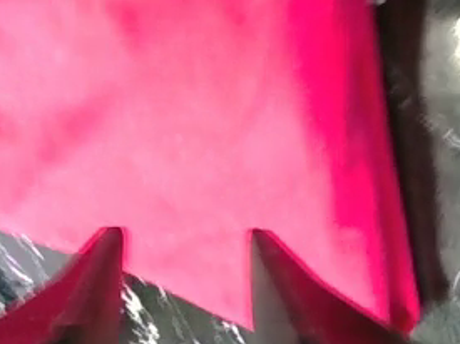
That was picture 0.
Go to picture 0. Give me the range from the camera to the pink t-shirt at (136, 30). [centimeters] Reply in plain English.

Judging by eye, the pink t-shirt at (136, 30) is 19.2 centimetres from the camera.

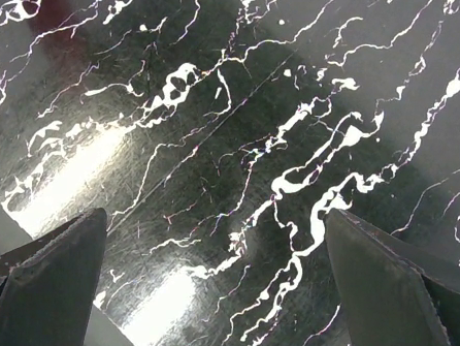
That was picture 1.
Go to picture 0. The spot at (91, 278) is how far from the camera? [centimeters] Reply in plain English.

The camera is separated from the spot at (91, 278) by 10.9 centimetres.

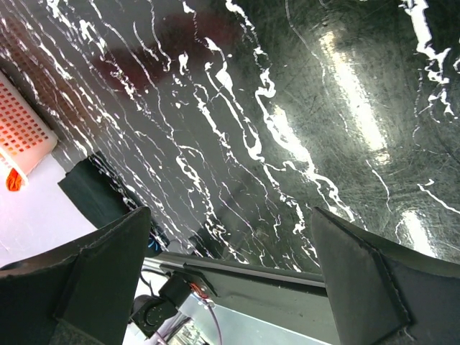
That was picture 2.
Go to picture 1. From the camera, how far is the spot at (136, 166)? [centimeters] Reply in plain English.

The distance from the camera to the spot at (136, 166) is 34.5 centimetres.

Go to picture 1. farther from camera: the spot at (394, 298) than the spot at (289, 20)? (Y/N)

N

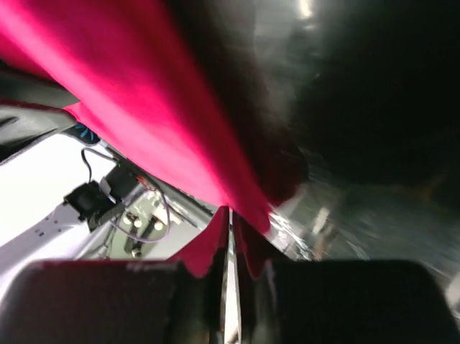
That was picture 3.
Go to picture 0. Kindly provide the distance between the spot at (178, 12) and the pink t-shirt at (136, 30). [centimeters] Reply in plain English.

A string stretched from the spot at (178, 12) to the pink t-shirt at (136, 30) would measure 1.9 centimetres.

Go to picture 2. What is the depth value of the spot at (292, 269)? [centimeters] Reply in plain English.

The spot at (292, 269) is at a depth of 37.6 centimetres.

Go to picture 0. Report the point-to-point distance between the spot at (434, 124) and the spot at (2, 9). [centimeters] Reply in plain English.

A straight line from the spot at (434, 124) to the spot at (2, 9) would be 14.8 centimetres long.

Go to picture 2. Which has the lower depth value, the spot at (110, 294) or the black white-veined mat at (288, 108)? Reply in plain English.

Between the spot at (110, 294) and the black white-veined mat at (288, 108), the one more in the foreground is the spot at (110, 294).

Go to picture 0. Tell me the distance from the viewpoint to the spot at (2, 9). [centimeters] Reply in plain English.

The spot at (2, 9) is at a depth of 22.3 centimetres.

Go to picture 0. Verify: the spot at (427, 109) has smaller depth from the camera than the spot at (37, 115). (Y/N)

Y

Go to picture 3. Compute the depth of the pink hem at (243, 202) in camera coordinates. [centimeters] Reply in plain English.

The distance from the camera to the pink hem at (243, 202) comes out to 12.3 centimetres.

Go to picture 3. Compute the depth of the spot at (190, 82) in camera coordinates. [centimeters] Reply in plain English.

Along the camera's viewing axis, the spot at (190, 82) is 7.7 centimetres out.

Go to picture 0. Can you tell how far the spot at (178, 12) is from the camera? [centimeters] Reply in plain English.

The spot at (178, 12) is at a depth of 17.9 centimetres.

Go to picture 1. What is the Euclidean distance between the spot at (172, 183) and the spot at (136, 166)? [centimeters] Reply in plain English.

From the spot at (172, 183) to the spot at (136, 166) it is 3.4 centimetres.

